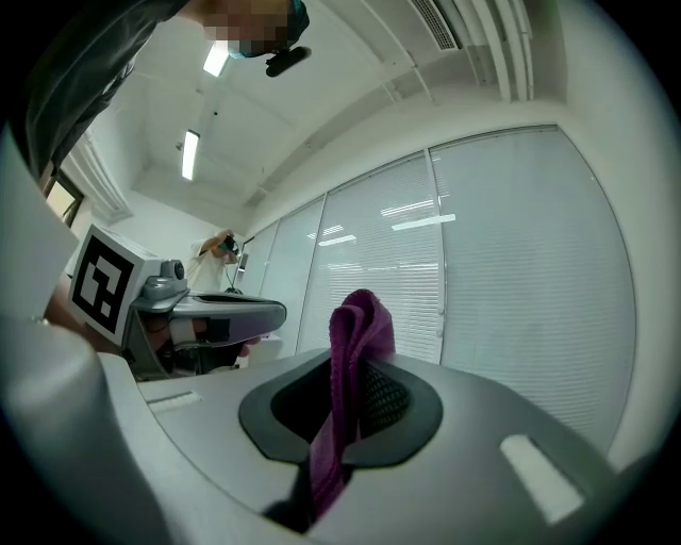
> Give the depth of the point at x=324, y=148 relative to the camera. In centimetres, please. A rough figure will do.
220 cm.
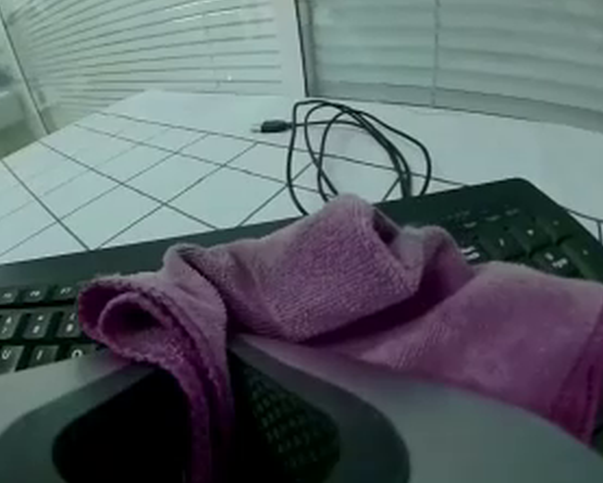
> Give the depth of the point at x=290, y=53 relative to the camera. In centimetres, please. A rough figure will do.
39 cm.
